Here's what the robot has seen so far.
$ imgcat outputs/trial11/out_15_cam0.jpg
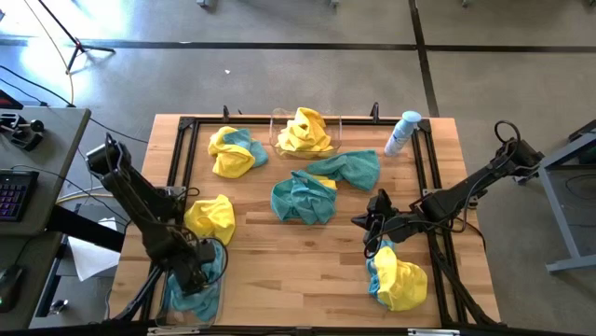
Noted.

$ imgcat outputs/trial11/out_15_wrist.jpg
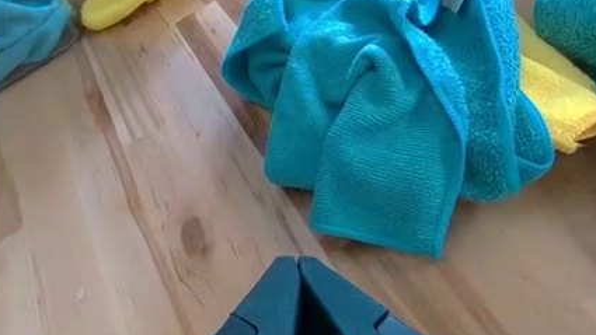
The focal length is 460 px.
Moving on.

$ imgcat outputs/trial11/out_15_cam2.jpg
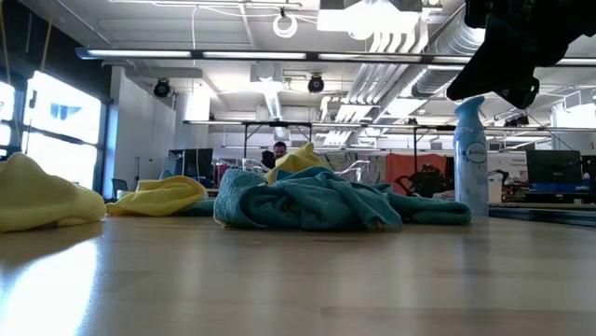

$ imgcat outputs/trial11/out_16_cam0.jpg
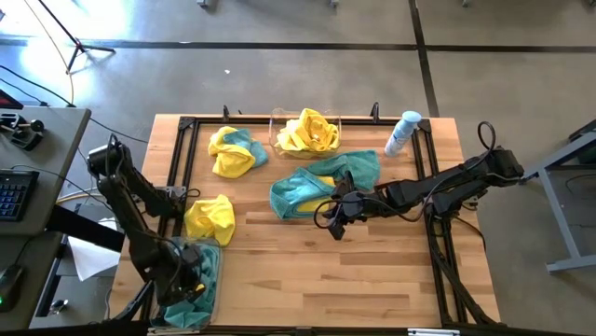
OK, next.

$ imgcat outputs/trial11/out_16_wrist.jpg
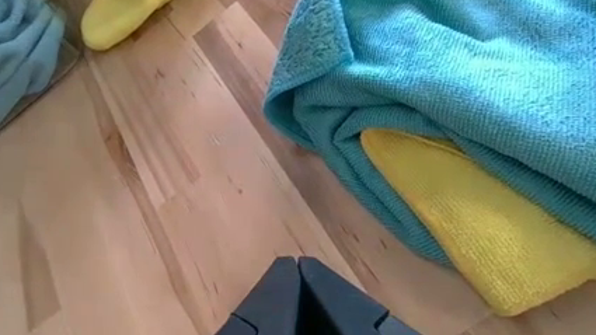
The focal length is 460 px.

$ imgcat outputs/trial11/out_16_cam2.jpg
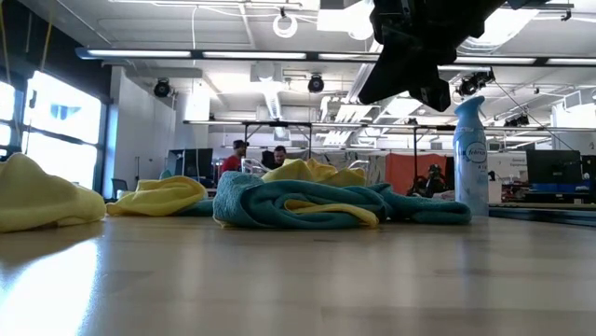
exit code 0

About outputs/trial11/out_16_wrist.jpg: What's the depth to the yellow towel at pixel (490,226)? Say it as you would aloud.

twenty-one centimetres

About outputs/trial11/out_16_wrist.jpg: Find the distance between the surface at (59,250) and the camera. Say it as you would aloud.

thirty-two centimetres

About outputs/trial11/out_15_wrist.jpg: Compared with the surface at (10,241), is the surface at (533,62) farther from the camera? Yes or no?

no

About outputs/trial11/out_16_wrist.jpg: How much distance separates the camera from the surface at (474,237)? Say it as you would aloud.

twenty-one centimetres

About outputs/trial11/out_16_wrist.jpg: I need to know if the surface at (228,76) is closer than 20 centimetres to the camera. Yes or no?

no

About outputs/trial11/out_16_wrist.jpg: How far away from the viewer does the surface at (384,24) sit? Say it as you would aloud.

twenty-five centimetres

